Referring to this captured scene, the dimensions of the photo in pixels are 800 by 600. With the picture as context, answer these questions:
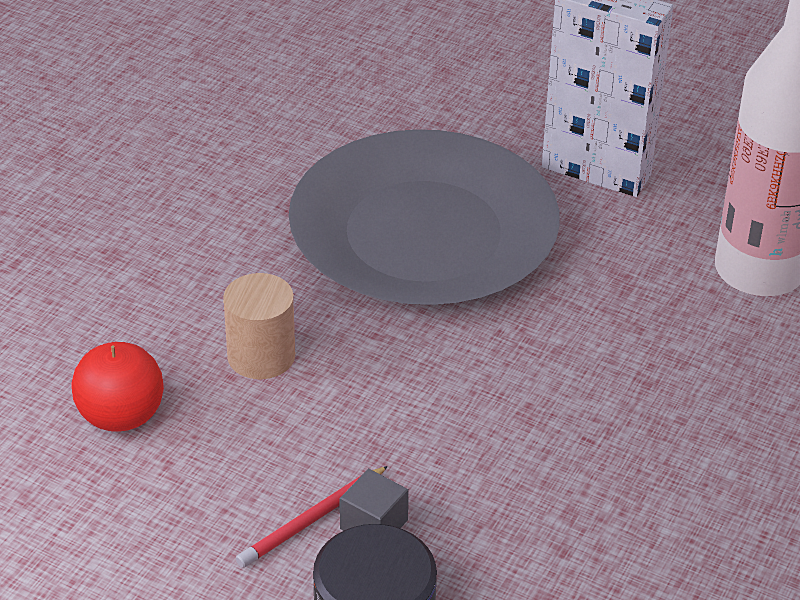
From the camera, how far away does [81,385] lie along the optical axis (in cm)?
141.8

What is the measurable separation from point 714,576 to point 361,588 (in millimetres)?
255

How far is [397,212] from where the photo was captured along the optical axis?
5.378 ft

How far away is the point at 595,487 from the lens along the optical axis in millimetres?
1417

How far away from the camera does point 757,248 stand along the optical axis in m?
1.541

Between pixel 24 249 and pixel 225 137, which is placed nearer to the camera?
pixel 24 249

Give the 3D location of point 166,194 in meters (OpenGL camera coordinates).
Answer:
(-0.202, 0.091, -1.659)

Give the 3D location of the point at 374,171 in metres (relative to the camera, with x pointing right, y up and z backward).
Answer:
(-0.022, 0.112, -1.670)

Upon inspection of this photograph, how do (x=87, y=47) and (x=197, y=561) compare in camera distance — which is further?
(x=87, y=47)

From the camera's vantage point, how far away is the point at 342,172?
166.0 centimetres

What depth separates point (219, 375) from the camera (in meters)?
1.497

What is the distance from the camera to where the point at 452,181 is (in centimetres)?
166.9

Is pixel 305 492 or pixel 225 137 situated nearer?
pixel 305 492

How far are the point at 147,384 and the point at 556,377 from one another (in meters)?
0.320

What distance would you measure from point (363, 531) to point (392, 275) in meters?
0.304

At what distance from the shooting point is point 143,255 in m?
1.600

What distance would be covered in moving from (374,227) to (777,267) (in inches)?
13.29
